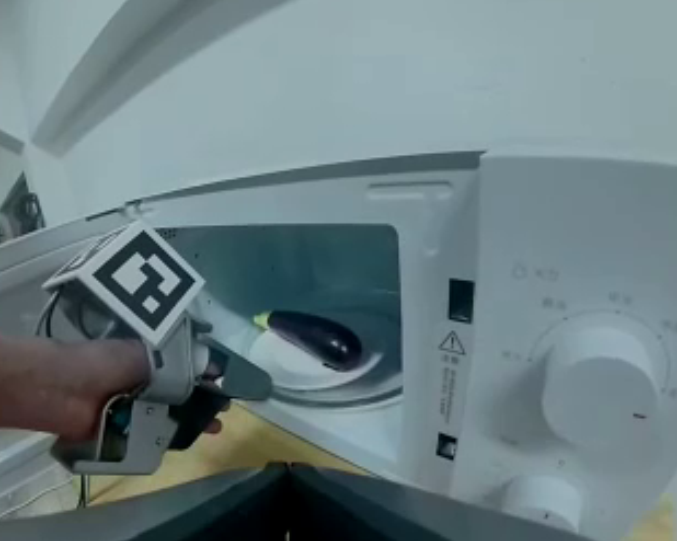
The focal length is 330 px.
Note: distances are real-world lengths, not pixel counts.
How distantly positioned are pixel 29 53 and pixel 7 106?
49.0 cm

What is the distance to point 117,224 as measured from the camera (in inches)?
11.54

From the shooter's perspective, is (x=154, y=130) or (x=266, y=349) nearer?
(x=266, y=349)

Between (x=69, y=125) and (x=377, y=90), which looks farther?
(x=69, y=125)

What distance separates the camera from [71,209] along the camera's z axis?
5.824ft

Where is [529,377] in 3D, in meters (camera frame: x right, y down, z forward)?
(0.074, 0.039, 0.117)

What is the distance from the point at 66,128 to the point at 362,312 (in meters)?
2.04

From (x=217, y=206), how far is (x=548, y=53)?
0.55m

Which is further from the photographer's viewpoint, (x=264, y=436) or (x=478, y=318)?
(x=264, y=436)

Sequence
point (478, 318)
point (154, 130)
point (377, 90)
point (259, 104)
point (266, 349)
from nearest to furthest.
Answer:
point (478, 318) < point (266, 349) < point (377, 90) < point (259, 104) < point (154, 130)

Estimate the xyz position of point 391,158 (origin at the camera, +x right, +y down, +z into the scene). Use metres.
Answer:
(0.025, -0.051, 0.151)

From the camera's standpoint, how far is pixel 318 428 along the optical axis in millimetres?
291

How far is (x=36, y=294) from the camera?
24.1 centimetres

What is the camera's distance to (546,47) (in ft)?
1.43

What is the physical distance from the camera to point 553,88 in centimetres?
45.5

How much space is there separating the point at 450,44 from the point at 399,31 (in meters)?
0.10

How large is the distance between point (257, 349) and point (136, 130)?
1131mm

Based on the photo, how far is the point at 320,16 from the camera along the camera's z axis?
23.40 inches

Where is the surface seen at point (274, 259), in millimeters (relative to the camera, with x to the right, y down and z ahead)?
(-99, -18, 512)

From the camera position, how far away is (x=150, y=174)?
1.12 meters

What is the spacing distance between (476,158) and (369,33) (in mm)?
590

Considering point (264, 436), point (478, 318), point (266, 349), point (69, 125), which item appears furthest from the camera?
point (69, 125)

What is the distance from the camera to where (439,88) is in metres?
0.54
